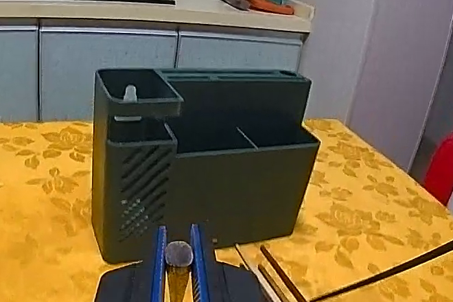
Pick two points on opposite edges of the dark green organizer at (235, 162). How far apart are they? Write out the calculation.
Real span: about 14.4 cm
Opposite edges: (204, 226), (206, 70)
Span in pixels = sqrt((206 - 204)^2 + (226 - 70)^2) = 156 px
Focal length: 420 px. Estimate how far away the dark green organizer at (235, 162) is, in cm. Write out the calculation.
Depth = focal length * real span / span in pixels = 420 * 14.4 / 156 = 38.8 cm
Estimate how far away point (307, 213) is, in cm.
48.3
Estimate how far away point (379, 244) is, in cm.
43.4
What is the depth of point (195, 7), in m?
1.15
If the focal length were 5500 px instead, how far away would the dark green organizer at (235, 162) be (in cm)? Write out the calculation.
Depth = focal length * real span / span in pixels = 5500 * 14.4 / 156 = 507.7 cm
